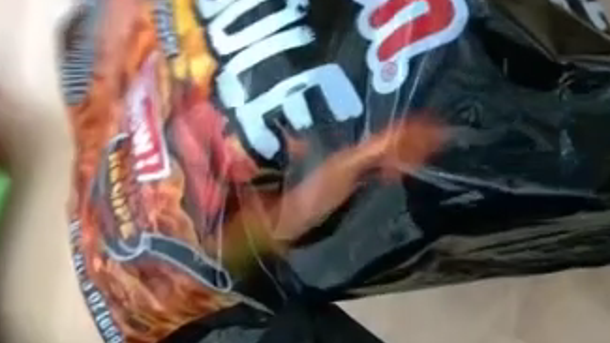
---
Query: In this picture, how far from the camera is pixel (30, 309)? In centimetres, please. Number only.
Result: 24.3
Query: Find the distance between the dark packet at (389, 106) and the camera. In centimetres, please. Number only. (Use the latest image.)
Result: 8.7
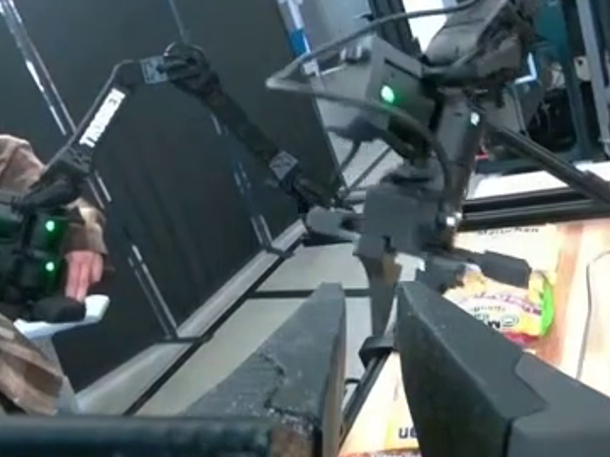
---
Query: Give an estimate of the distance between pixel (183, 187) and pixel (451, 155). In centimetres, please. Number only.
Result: 242.7
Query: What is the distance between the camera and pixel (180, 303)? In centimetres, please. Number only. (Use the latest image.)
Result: 268.6
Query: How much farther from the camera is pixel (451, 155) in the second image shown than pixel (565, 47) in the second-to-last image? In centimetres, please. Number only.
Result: 33.2
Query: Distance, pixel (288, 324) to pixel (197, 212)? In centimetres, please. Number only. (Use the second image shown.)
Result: 276.2
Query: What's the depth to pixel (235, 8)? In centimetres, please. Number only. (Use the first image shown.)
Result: 10.2
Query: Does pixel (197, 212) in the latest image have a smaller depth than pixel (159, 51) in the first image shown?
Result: no
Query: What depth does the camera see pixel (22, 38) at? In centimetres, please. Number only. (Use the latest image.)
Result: 204.3
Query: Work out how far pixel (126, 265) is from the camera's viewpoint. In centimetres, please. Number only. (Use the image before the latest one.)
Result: 11.4
